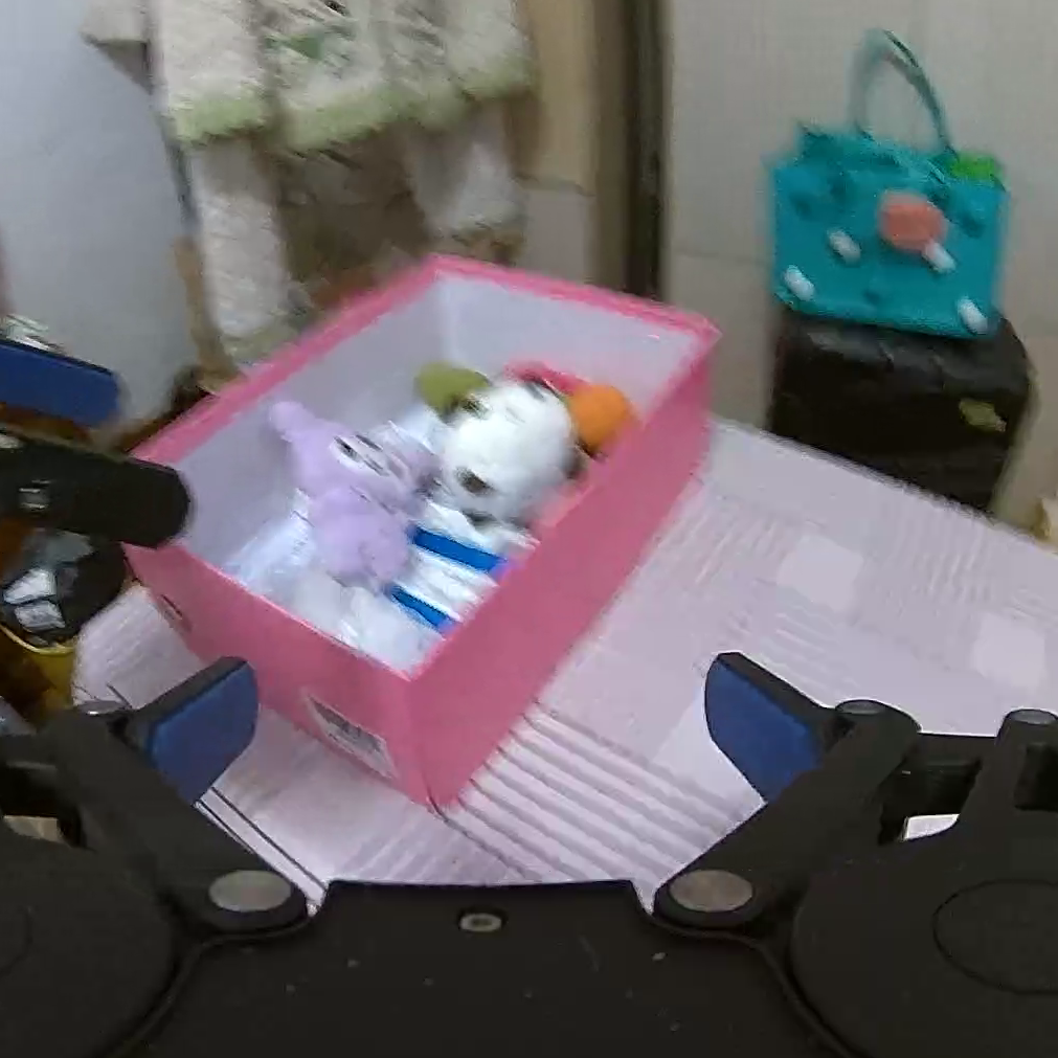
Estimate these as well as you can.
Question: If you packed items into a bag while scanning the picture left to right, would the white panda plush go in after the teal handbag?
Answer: No.

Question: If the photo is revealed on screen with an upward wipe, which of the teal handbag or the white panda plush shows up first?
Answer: The white panda plush.

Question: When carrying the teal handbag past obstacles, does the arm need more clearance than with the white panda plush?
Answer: Yes.

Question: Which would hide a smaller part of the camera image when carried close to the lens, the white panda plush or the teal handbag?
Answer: The white panda plush.

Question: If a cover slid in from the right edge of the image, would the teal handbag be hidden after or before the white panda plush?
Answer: Before.

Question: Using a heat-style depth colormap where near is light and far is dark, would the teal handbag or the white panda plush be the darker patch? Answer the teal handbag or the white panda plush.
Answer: The teal handbag.

